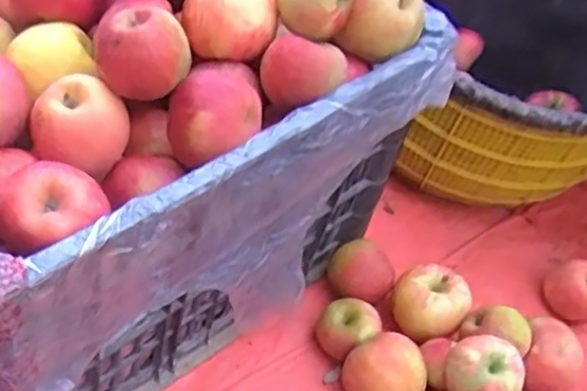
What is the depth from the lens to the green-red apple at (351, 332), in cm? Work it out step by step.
Opposite edges: (319, 347), (373, 306)
Real span across the line of sight: about 7.2 cm
Apparent span = sqrt((373 - 319)^2 + (347 - 306)^2) = 68 px
Focal length: about 710 px
Depth = focal length * real span / apparent span = 710 * 7.2 / 68 = 75.2 cm
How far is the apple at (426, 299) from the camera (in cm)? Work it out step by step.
Opposite edges: (390, 301), (472, 301)
Real span across the line of sight: about 8.9 cm
Apparent span = 472 - 390 = 82 px
Depth = focal length * real span / apparent span = 710 * 8.9 / 82 = 77.1 cm
